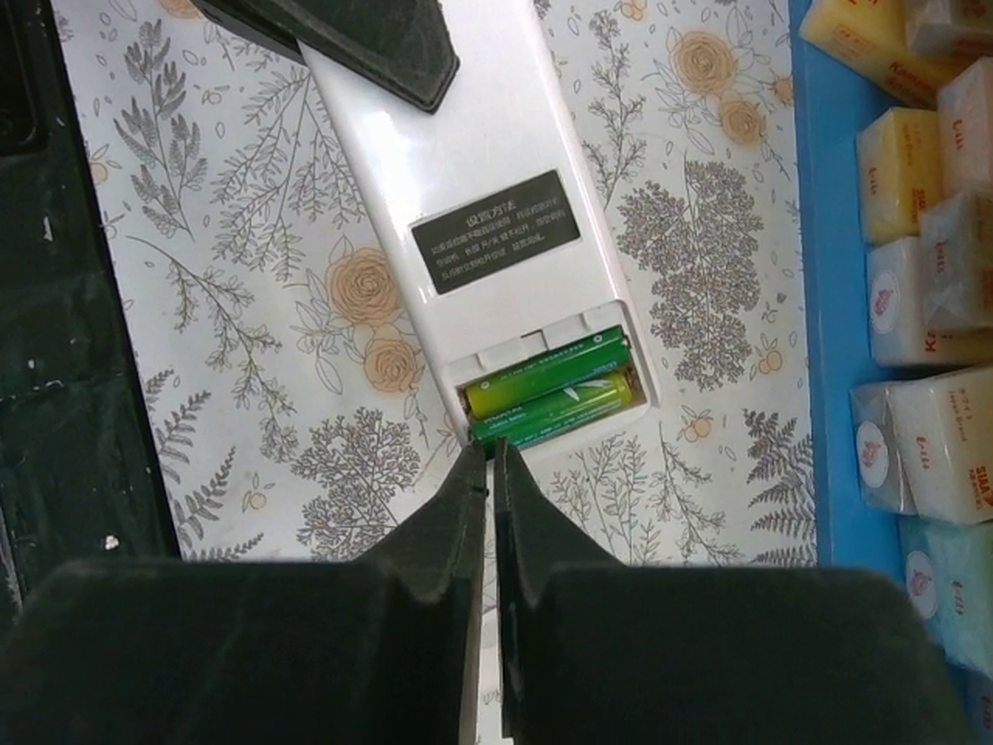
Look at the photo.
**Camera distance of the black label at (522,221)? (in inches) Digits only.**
6

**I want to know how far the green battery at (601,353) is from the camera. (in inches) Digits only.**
6

